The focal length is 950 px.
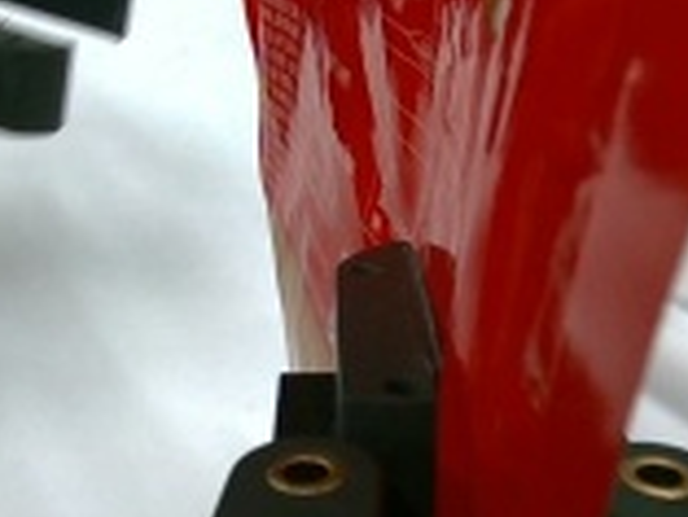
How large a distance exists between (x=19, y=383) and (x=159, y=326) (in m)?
0.044

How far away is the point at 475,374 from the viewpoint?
0.065 m

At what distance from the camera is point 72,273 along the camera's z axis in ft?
1.033

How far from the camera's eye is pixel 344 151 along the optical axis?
0.128m

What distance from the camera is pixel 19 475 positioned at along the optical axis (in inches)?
9.89

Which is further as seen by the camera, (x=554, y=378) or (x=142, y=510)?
(x=142, y=510)

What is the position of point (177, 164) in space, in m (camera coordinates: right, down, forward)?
(-0.062, -0.035, 0.358)

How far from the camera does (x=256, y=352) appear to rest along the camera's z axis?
0.898 ft

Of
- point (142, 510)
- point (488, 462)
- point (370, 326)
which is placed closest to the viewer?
point (488, 462)

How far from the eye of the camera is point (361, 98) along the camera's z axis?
11.1 cm

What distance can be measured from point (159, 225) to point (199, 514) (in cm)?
12.4

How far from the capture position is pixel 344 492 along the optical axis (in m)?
0.071

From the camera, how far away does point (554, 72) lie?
0.050 metres

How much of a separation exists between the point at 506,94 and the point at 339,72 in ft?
0.222

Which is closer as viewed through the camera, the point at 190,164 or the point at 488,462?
the point at 488,462

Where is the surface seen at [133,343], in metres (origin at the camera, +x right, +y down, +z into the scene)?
(-0.063, 0.026, 0.285)

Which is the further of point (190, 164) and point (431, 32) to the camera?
point (190, 164)

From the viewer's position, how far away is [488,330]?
0.203 feet

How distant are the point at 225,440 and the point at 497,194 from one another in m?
0.203

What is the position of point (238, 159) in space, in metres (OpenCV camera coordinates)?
(-0.039, -0.036, 0.354)

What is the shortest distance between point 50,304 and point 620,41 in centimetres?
28.1

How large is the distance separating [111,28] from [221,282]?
0.083 m

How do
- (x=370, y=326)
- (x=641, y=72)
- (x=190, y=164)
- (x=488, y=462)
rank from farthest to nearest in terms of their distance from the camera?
(x=190, y=164) → (x=370, y=326) → (x=488, y=462) → (x=641, y=72)
